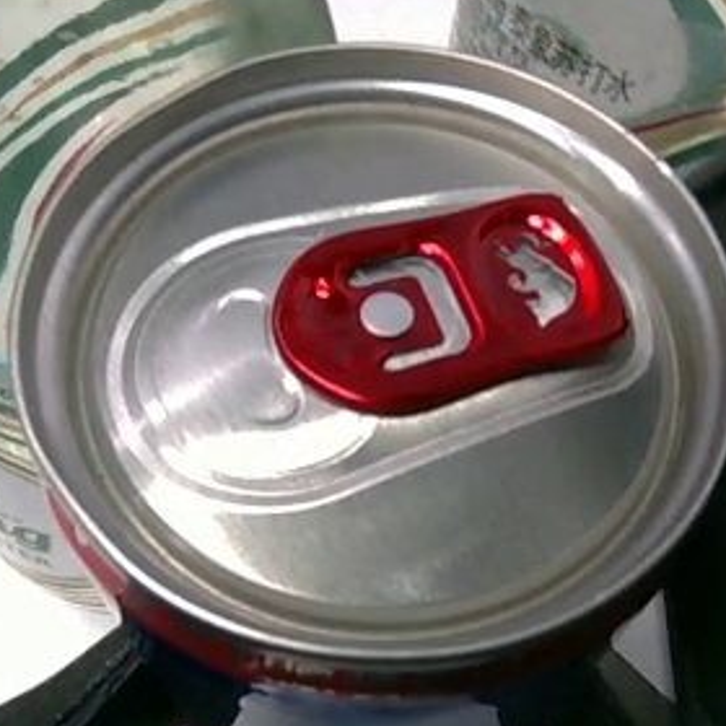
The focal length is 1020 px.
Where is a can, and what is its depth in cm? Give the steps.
Pixel: (379, 338)
Endpoints: (200, 85), (569, 665)
Size in pixels = sqrt((569 - 200)^2 + (665 - 85)^2) = 687 px
Real size ≈ 6.5 cm
Distance = focal length * real size / size in pixels = 1020 * 6.5 / 687 = 9.7 cm
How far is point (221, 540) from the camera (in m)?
0.085
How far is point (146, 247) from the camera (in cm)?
9.5
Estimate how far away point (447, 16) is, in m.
0.278
